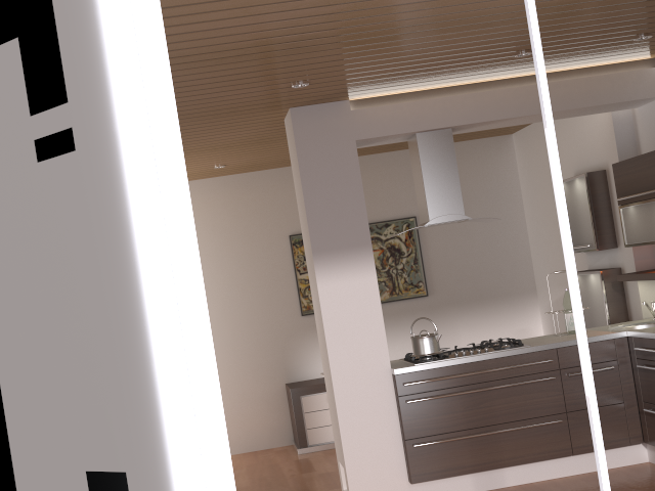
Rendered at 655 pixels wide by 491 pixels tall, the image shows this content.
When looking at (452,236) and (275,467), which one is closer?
(275,467)

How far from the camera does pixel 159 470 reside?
2392 millimetres

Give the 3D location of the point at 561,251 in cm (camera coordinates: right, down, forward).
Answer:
(214, 6, 847)

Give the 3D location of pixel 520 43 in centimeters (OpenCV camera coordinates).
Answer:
(108, -114, 524)

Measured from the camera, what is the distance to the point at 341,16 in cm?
410

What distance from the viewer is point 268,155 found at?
8.00 m

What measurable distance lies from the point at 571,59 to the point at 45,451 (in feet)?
15.2

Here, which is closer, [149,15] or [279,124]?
[149,15]

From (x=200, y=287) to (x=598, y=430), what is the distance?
119 cm

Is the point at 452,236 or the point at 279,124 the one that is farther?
the point at 452,236

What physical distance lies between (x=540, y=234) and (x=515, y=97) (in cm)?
295

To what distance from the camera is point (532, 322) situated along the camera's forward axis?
9188 millimetres

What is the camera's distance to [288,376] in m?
8.82

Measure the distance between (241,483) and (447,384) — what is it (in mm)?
2302

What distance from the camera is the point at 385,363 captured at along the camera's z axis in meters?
5.98

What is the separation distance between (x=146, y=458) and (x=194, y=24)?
6.83 feet

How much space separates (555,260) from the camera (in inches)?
340

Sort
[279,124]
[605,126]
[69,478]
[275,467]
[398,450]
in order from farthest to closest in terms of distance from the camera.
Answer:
[275,467] → [605,126] → [279,124] → [398,450] → [69,478]

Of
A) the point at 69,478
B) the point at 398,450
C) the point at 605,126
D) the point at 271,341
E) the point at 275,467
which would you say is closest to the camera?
the point at 69,478

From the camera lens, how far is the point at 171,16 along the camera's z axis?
368 cm

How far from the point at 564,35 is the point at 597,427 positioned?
318cm

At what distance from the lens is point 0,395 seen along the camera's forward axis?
235 cm

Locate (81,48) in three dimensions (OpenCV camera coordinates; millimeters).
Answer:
(-661, -529, 2429)
